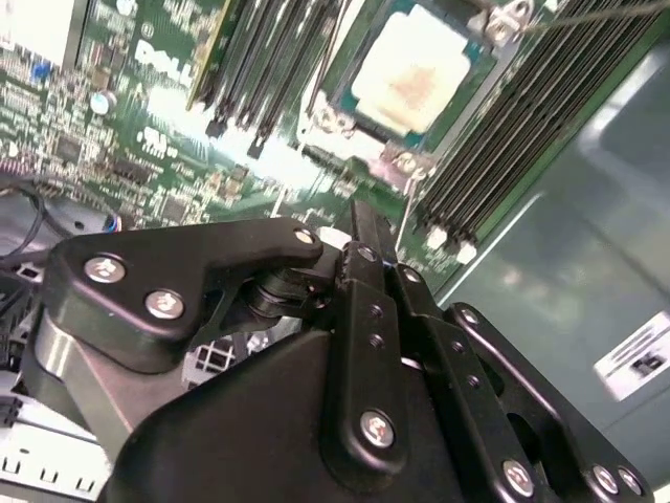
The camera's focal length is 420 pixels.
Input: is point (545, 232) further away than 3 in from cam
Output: yes
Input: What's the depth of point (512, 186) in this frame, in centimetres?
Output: roughly 22.2 cm
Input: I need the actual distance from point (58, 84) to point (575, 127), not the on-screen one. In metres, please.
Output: roughly 0.253 m
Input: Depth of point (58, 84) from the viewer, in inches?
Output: roughly 7.6 in
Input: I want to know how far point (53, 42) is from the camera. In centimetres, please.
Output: roughly 17.7 cm
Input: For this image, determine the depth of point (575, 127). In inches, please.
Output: roughly 8.1 in
